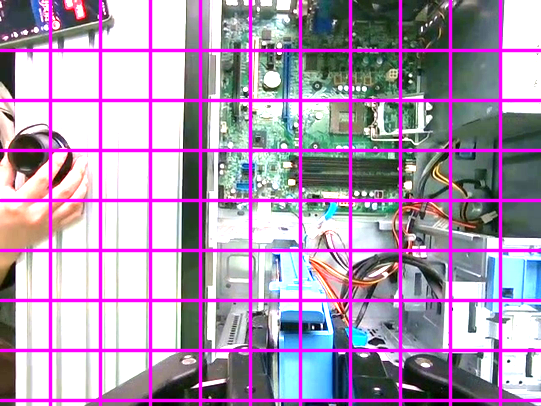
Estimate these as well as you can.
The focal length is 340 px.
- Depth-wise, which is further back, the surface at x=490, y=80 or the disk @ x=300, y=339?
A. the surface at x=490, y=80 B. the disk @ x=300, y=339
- A
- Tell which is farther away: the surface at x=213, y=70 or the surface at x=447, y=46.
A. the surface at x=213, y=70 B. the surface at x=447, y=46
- B
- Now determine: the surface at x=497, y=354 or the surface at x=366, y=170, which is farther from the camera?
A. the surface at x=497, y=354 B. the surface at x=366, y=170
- B
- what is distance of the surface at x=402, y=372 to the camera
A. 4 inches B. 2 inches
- A
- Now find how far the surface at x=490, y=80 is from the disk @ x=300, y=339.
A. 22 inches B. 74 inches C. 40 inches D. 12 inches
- D
